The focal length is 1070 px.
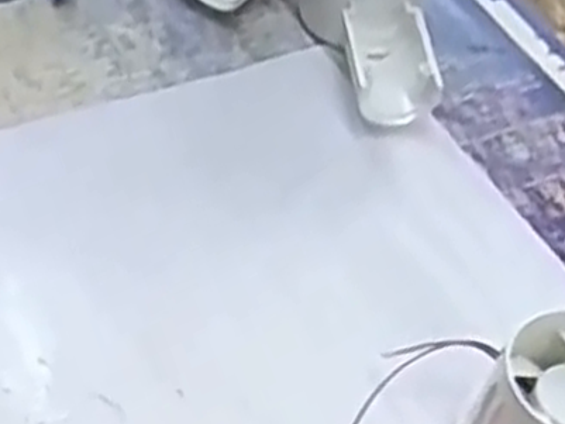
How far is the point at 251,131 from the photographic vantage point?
1.520ft

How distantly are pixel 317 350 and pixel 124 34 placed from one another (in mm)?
205

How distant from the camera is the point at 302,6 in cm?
52.8

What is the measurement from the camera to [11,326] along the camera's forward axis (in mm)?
385

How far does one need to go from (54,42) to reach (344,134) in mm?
143

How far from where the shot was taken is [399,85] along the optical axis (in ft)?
1.55

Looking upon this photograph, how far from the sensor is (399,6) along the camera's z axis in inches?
19.59

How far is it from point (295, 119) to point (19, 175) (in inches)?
4.82

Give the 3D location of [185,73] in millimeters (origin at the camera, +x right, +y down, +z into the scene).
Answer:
(-45, -63, 493)

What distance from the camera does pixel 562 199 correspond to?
45.9 cm

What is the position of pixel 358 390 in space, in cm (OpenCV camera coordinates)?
(2.6, 6.1, 36.5)

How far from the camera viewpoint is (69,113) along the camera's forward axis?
0.47 m

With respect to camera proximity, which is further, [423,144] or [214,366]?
[423,144]

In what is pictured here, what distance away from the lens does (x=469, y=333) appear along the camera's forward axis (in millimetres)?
380

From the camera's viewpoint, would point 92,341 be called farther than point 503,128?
No

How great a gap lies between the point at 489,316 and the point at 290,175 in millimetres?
103

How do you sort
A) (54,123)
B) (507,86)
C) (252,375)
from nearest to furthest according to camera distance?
(252,375), (54,123), (507,86)

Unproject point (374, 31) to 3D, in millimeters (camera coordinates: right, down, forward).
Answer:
(40, -80, 496)

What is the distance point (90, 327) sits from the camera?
15.18 inches

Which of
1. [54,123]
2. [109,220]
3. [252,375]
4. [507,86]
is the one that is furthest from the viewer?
[507,86]

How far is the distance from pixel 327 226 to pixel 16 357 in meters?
0.13

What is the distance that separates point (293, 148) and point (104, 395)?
143 millimetres
